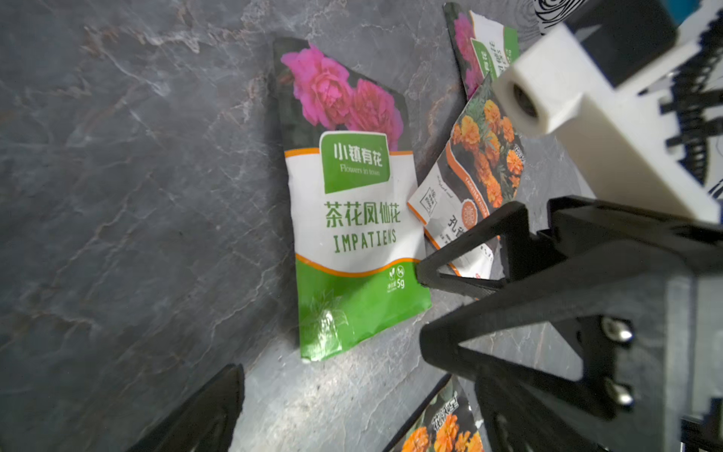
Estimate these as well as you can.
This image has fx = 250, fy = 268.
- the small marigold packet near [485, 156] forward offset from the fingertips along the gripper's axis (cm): 18
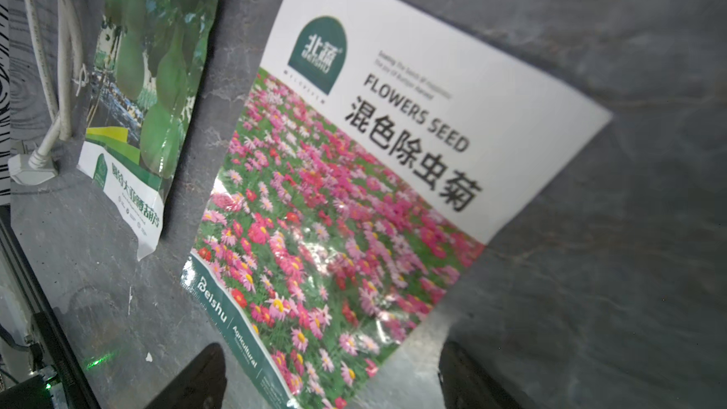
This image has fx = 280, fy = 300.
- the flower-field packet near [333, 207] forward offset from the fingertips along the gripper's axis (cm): 4
